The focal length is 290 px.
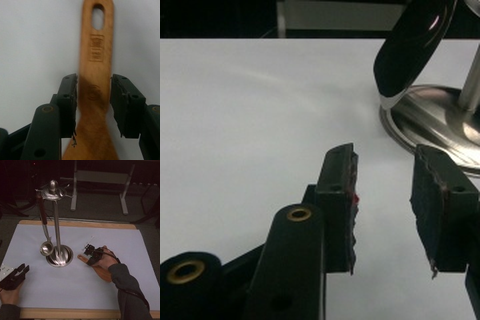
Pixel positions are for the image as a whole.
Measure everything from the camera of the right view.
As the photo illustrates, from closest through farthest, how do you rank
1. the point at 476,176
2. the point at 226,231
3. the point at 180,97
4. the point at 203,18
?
the point at 226,231 → the point at 476,176 → the point at 180,97 → the point at 203,18

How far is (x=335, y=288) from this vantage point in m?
0.139

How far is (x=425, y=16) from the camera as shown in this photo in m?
0.183

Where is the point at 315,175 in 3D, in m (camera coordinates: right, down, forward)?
(-0.002, 0.010, 0.199)

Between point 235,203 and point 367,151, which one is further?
point 367,151

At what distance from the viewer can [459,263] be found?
7.4 centimetres

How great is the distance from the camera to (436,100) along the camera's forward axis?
0.270 meters

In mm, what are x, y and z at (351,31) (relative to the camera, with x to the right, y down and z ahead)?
(191, -772, 1723)

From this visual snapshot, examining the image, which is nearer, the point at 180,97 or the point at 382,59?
the point at 382,59

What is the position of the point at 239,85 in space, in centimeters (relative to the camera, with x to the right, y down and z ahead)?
(-7.6, -7.1, 29.0)

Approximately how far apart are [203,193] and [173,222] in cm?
2.3

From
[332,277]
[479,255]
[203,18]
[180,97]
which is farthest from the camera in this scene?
[203,18]

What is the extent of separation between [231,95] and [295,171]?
11.8cm

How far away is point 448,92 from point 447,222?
9.78 inches

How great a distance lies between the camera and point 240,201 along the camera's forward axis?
179mm

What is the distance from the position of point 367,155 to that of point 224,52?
229 mm

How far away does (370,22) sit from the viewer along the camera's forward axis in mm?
1606

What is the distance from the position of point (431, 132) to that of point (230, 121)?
0.165 meters

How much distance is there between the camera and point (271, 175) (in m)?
0.198

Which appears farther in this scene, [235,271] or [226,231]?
[226,231]

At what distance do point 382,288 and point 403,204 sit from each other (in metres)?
0.059

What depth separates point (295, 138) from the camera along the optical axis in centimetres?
23.0

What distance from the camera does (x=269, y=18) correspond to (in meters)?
1.969
